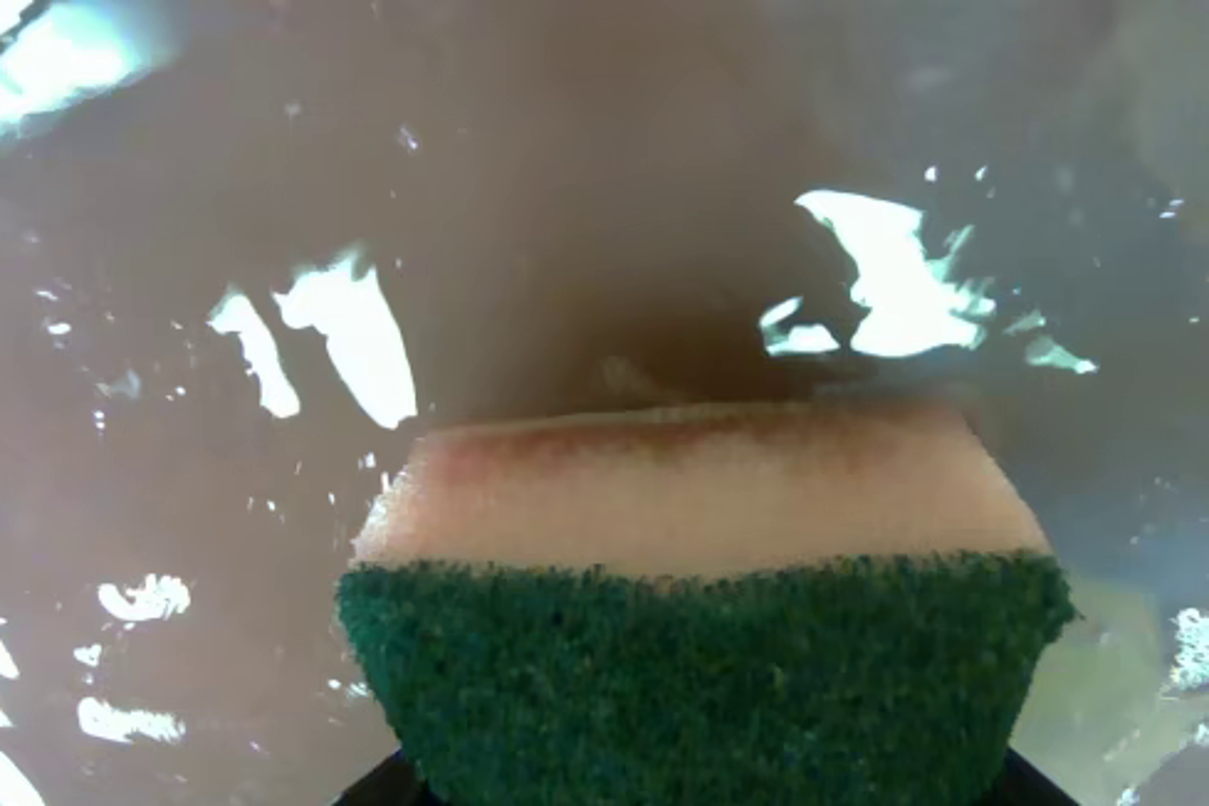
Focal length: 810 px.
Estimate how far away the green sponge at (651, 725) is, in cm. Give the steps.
Physical size ≈ 4.9 cm
Endpoints: (393, 729), (1011, 720)
Size in the image = √((1011 − 393)² + (729 − 720)²) = 618 px
Distance from the camera = focal length × physical size ÷ size in the image = 810 × 4.9 ÷ 618 = 6.4 cm
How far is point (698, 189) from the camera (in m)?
0.072
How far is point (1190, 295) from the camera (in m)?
0.077
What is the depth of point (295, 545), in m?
0.083
